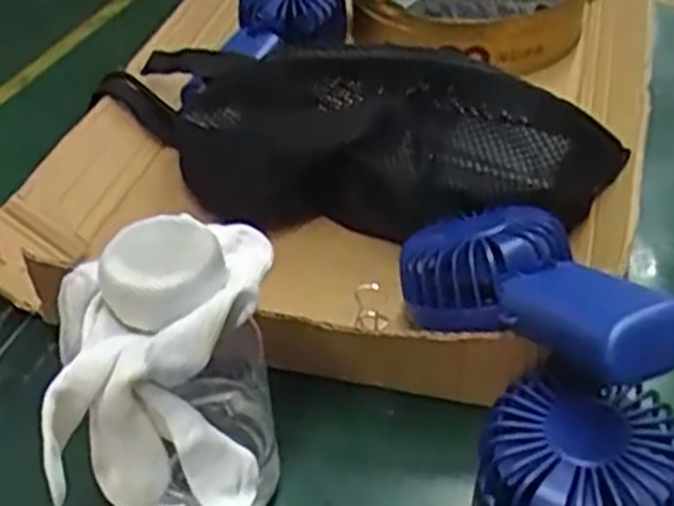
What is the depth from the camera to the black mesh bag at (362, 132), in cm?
54.2
